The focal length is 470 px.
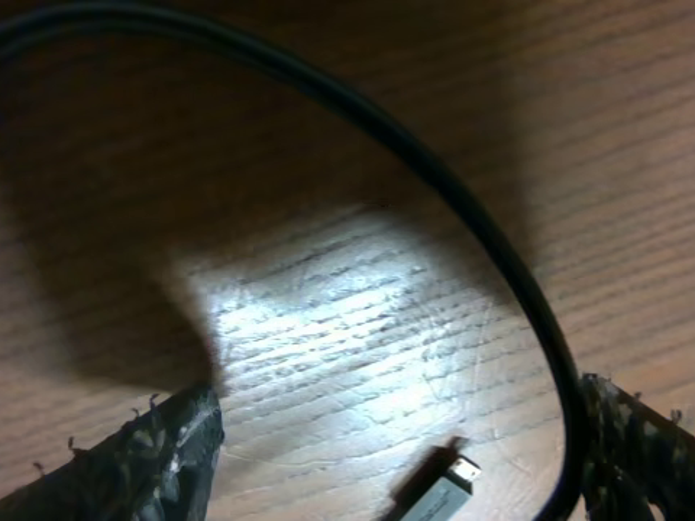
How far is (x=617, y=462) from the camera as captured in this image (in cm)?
7.5

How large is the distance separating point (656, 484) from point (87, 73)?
10.5cm

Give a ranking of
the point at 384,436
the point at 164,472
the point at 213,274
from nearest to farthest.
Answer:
1. the point at 164,472
2. the point at 213,274
3. the point at 384,436

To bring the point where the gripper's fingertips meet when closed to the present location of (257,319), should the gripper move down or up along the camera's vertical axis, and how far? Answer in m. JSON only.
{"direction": "up", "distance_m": 0.022}

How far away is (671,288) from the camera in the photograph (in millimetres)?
111

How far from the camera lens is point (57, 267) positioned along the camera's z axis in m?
0.089

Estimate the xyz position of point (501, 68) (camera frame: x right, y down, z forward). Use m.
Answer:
(0.028, -0.035, 0.083)

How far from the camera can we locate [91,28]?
0.240 feet

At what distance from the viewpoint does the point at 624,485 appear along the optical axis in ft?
0.253

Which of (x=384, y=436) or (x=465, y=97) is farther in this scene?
(x=384, y=436)

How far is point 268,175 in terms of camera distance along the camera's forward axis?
0.086 m

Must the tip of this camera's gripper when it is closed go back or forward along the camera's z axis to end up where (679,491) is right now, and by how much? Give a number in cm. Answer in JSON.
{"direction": "back", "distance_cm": 3.6}

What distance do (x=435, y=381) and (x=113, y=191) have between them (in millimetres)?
79

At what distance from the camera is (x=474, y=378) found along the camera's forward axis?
4.49 inches

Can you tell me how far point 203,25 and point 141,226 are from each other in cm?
3.6

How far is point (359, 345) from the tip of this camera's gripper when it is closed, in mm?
19

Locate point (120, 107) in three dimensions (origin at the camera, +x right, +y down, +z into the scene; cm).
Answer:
(-3.6, -2.5, 7.9)

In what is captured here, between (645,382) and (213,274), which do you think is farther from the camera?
(645,382)

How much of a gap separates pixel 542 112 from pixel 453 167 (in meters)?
0.020

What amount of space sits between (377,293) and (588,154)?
0.172ft

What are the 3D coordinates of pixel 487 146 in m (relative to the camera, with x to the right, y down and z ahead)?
(0.027, -0.022, 0.089)

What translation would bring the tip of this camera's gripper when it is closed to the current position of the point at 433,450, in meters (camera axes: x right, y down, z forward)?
(0.015, 0.016, 0.029)

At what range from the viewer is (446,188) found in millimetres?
92

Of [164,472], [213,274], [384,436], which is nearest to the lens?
[164,472]

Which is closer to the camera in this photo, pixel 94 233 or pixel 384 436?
pixel 94 233

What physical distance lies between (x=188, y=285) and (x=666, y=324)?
0.117 m

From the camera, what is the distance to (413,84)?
8.2 cm
